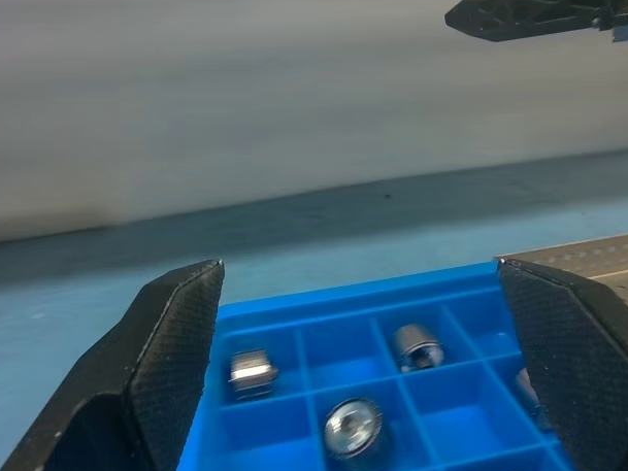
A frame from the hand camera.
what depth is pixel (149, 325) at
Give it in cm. Roughly 6.9 cm from the viewpoint.
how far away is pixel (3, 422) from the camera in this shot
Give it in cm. Maybe 26.6 cm.
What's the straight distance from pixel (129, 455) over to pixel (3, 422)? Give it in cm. Straight line: 28.4 cm.
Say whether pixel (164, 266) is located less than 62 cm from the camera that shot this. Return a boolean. True
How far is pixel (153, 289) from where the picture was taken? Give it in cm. Pixel (153, 289) sits about 8.0 cm away.
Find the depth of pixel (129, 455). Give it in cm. I'd say 6.3 cm.
